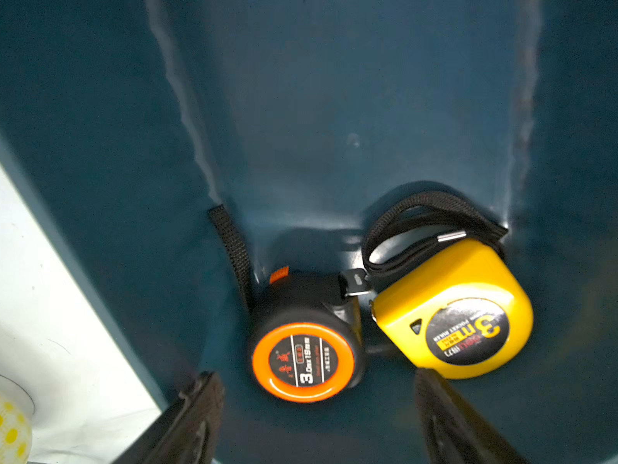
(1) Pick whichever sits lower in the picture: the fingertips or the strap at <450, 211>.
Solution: the fingertips
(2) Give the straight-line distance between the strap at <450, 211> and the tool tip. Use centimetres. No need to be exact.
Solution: 9
